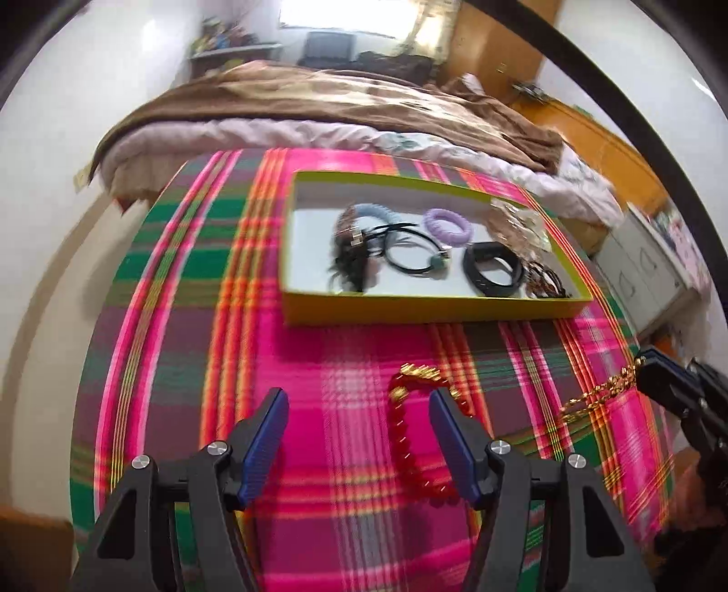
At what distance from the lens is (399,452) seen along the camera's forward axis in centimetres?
13.8

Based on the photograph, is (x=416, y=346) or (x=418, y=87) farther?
(x=418, y=87)

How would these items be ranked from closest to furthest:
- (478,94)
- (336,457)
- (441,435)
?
(441,435) → (336,457) → (478,94)

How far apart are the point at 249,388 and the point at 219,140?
596 mm

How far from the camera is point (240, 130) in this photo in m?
0.477

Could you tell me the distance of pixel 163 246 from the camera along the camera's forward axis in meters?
0.191

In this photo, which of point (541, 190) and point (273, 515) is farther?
point (541, 190)

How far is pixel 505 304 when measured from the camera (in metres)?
0.182

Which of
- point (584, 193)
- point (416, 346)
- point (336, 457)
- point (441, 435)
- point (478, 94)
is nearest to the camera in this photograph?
point (441, 435)

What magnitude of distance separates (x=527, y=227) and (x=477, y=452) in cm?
27.2

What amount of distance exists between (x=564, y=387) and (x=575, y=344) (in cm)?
5.8

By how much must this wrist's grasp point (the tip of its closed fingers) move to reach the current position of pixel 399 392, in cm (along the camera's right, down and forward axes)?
(2.2, 0.7, 2.3)

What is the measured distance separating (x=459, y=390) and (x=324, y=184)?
0.694 feet

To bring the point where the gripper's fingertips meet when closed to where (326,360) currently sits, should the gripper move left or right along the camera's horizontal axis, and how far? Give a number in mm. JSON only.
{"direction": "left", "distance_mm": 20}

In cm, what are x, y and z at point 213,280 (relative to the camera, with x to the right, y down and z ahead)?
(-10.7, -2.8, 18.1)

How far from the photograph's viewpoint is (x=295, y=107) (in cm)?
57.4

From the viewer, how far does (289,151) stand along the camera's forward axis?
319 millimetres

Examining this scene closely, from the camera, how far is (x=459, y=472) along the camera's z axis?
7.8cm

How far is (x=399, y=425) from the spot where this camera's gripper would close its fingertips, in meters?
0.037

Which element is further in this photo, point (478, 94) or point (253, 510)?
point (478, 94)

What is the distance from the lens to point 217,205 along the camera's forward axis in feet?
0.759

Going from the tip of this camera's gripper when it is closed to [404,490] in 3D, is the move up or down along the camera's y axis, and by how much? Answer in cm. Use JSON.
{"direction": "down", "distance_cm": 5.6}

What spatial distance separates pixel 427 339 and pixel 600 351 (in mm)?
214

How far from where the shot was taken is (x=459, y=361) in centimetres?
18.0

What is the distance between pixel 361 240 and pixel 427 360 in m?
0.094

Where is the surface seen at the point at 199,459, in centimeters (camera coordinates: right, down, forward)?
(-4.9, 4.3, 6.7)

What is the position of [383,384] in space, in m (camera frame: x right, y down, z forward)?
(0.013, 0.038, 0.161)
